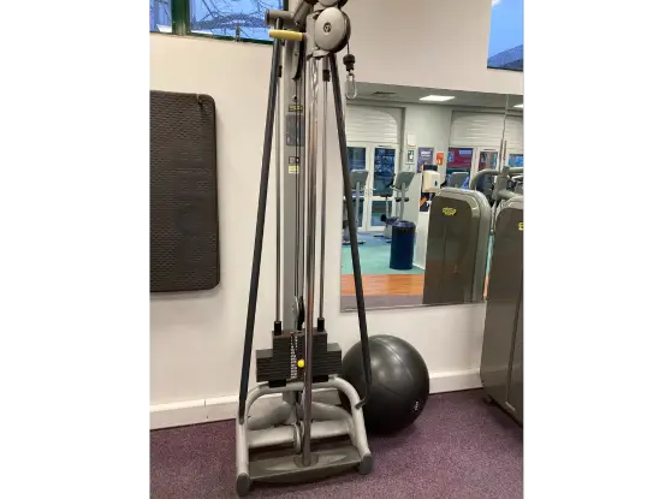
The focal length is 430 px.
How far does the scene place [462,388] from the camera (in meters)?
3.07

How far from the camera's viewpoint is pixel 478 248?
116 inches

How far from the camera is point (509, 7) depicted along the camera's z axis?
2.79 m

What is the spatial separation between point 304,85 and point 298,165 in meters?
0.38

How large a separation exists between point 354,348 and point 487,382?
1.01 metres

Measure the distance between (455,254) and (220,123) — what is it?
177 cm

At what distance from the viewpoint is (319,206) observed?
100.0 inches

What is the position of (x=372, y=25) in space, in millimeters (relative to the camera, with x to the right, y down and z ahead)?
(226, -1273, 2455)

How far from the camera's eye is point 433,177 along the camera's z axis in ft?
10.5

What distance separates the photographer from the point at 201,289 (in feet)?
8.00

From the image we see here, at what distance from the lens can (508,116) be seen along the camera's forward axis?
292 centimetres

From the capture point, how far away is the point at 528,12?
1.74 ft

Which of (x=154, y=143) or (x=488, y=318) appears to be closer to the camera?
(x=154, y=143)

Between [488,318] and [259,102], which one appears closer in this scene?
[259,102]

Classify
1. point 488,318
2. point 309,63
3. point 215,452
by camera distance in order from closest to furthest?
point 309,63, point 215,452, point 488,318

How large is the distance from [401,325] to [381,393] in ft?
2.04

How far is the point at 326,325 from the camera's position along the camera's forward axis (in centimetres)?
271

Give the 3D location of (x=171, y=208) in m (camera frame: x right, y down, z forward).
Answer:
(-0.87, -0.22, 2.33)

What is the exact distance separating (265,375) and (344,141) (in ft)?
3.93

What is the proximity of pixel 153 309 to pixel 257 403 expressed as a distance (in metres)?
0.88

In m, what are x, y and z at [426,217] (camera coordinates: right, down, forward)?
(0.71, -0.25, 3.26)

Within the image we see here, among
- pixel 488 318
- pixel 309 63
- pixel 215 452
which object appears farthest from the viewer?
pixel 488 318
